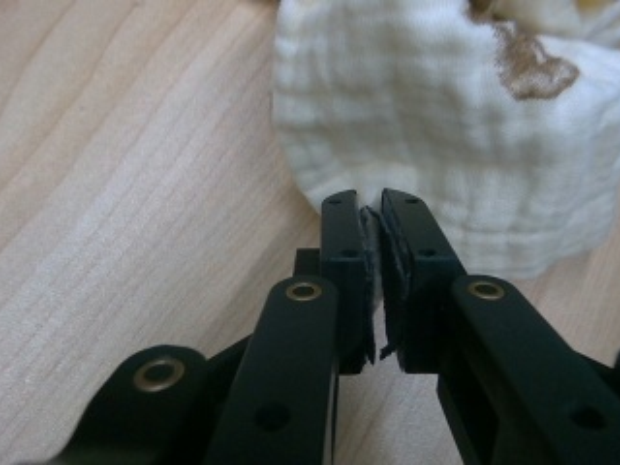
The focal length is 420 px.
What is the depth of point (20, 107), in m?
0.11
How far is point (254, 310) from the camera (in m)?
0.11
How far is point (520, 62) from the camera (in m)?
0.09
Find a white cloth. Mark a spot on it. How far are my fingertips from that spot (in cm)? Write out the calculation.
Where the fingertips would meet: at (376, 240), depth: about 11.2 cm
White cloth: at (448, 109), depth: about 9.0 cm
Ahead = object depth - fingertip depth = 9.0 - 11.2 = -2.2 cm
Right of the fingertips: about 1.4 cm
Down from the fingertips: about -2.8 cm
Total distance = sqrt(ahead^2 + right^2 + down^2) = sqrt((-2.2)^2 + 1.4^2 + (-2.8)^2) = 3.8 cm
